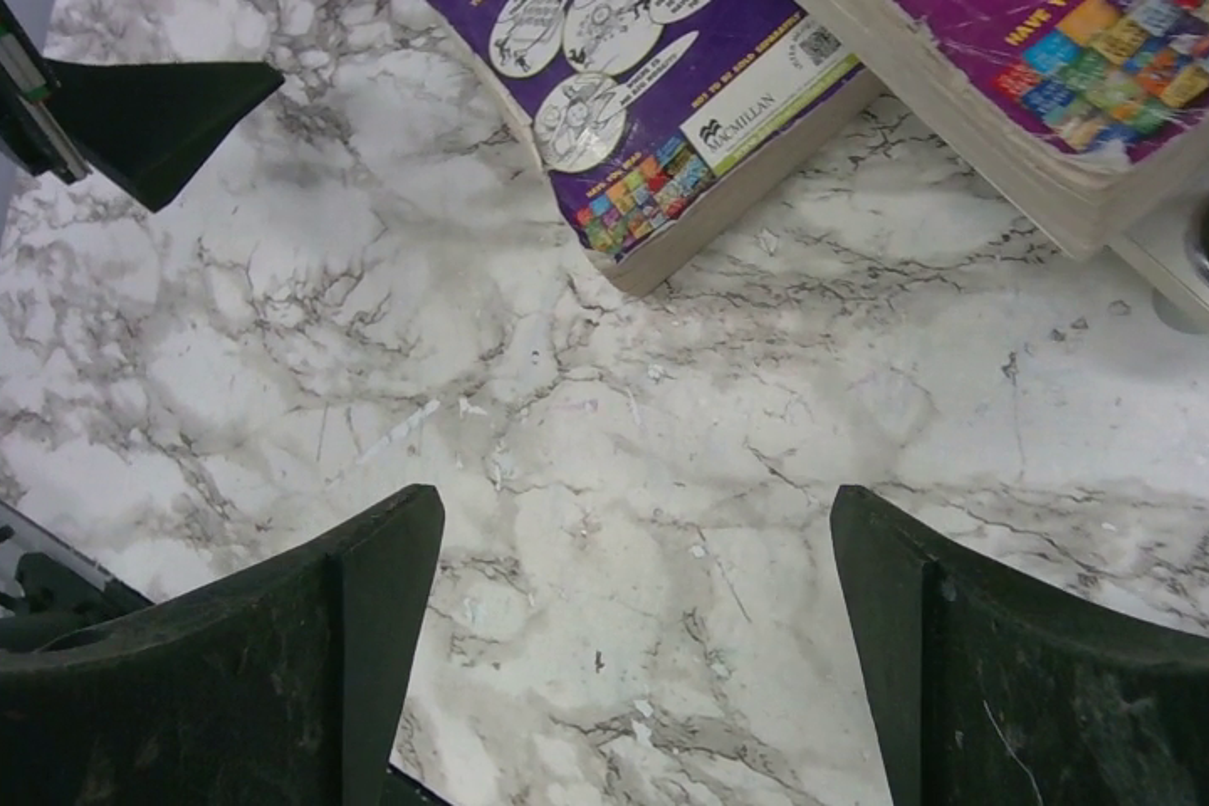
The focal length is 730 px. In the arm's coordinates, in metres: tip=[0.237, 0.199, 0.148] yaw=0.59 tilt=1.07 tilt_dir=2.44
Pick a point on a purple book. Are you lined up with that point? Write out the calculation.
Purple book: at (657, 84)
Going straight down, the gripper lands at: (809, 498)
Offset right in the picture ~ -0.045 m
Offset up in the picture ~ 0.160 m
Picture right, in the arm's axes = (cos(yaw), sin(yaw)) = (cos(0.59), sin(0.59)) = (0.831, 0.556)
Picture up, in the arm's axes = (-sin(yaw), cos(yaw)) = (-0.556, 0.831)
Move = offset right * picture right + offset up * picture up = -0.045 * (0.831, 0.556) + 0.160 * (-0.556, 0.831) = (-0.126, 0.108) m
Goal = tip + move = (0.237, 0.199) + (-0.126, 0.108) = (0.111, 0.307) m
Length of the move = sqrt((-0.126)**2 + 0.108**2) = 0.166 m
Lined up (within 0.02 m)? 0.166 >= 0.02, so no
